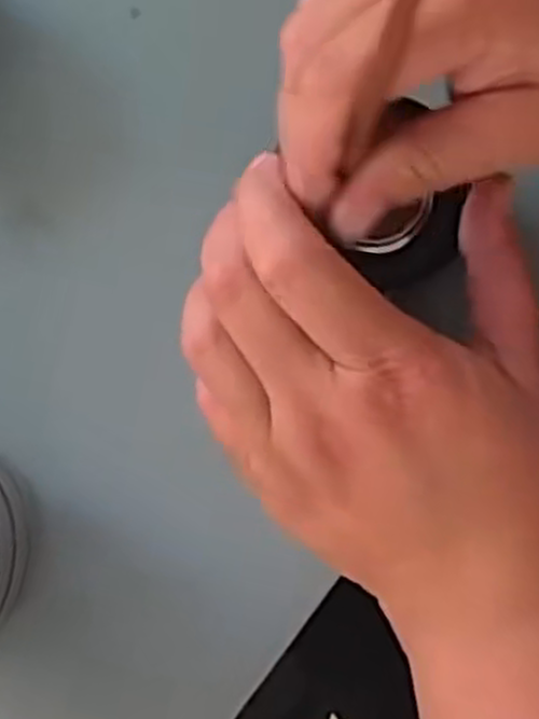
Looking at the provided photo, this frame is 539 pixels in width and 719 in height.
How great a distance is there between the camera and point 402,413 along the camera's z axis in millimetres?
238

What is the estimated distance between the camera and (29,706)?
285 millimetres

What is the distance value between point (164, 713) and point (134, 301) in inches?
5.36

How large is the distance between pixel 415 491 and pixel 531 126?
0.345 ft

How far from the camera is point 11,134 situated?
311mm

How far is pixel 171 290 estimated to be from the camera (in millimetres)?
320

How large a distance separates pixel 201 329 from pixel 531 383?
0.098 meters

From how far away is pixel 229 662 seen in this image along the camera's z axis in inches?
11.34

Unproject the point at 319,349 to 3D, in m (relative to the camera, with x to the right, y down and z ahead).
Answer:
(0.013, -0.004, 0.238)

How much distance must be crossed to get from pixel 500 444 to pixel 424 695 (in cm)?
7.9

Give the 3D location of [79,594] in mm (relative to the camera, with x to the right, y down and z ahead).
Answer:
(-64, 76, 292)

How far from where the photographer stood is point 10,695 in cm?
28.4

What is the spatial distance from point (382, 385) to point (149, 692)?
130mm

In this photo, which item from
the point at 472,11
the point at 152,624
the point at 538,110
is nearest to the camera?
the point at 472,11

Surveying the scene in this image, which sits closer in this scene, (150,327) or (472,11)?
(472,11)

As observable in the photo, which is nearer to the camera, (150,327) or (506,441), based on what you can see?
(506,441)

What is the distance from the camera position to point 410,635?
271 millimetres

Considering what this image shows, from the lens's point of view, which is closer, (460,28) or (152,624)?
(460,28)

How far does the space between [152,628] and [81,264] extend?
0.127 m

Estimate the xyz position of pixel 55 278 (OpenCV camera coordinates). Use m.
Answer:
(-0.079, -0.031, 0.306)

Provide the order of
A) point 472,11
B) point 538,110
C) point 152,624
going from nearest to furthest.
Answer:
point 472,11 < point 538,110 < point 152,624

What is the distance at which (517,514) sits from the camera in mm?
249

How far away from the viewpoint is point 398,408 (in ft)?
0.781
